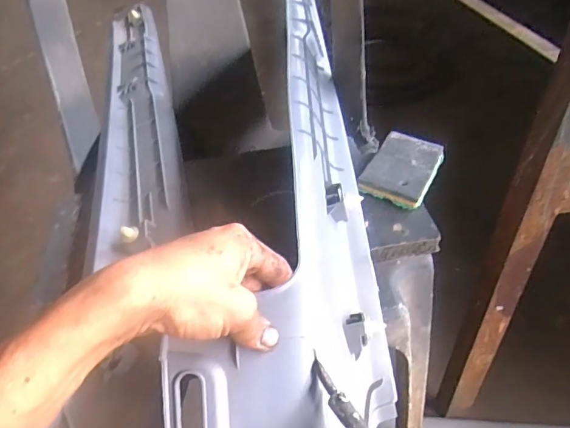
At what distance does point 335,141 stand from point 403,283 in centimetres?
17.3

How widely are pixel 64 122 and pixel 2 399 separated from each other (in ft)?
1.35

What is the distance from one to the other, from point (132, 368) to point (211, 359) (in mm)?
97

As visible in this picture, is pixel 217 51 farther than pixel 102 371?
Yes

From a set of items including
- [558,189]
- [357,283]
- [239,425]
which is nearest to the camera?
[239,425]

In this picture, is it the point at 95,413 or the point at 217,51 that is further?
the point at 217,51

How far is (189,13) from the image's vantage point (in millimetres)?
589

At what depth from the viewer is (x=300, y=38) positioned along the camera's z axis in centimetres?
60.9

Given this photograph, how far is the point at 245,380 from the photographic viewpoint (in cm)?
31.8

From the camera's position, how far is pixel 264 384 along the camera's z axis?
0.32 metres

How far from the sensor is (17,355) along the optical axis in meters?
0.22

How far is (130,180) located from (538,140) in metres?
0.44

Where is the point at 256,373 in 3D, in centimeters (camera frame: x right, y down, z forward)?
(-1.9, 10.7, 31.9)

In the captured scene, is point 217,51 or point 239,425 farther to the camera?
point 217,51

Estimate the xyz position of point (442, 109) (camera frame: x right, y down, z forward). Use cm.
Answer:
(51.2, -34.2, 154.4)

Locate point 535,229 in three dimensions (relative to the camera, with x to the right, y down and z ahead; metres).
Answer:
(0.276, 0.017, 0.522)

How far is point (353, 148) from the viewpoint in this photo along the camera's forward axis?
0.57 metres

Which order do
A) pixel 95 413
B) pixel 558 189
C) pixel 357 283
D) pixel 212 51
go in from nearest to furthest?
1. pixel 95 413
2. pixel 357 283
3. pixel 558 189
4. pixel 212 51

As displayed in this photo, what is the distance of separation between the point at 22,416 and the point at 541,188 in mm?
489

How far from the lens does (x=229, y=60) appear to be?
2.056 ft

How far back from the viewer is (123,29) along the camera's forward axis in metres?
0.87

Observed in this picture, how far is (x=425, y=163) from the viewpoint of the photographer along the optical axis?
0.52 m

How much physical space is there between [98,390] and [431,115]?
143.2 centimetres
